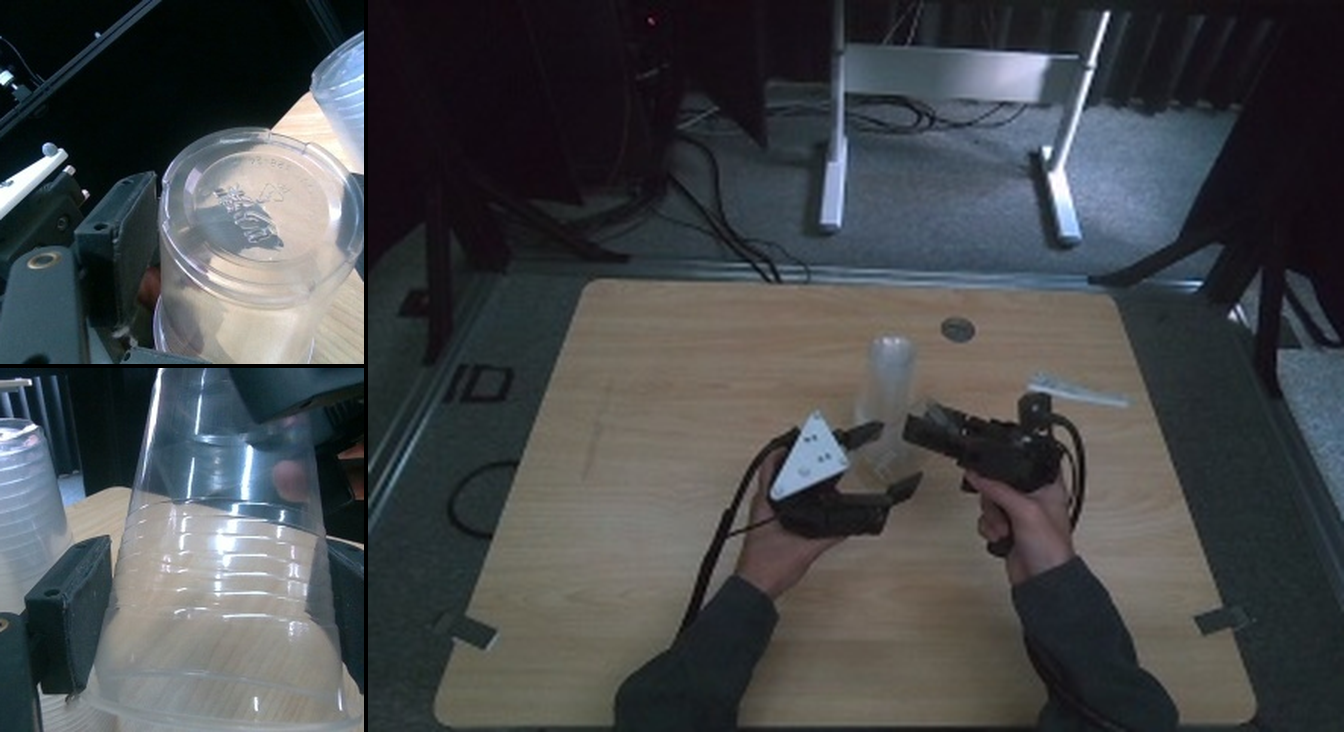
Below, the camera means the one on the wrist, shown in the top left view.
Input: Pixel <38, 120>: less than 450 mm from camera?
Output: No.
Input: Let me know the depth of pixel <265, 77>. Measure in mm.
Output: Seen from the camera, pixel <265, 77> lies at a depth of 1322 mm.
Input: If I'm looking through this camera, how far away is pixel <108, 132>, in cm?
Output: The camera is separated from pixel <108, 132> by 115.6 cm.
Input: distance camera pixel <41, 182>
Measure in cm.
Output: The depth of pixel <41, 182> is 17.9 cm.
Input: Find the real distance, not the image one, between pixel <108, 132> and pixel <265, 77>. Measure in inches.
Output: From pixel <108, 132> to pixel <265, 77> it is 26.3 in.
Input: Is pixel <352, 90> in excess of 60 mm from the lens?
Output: Yes.
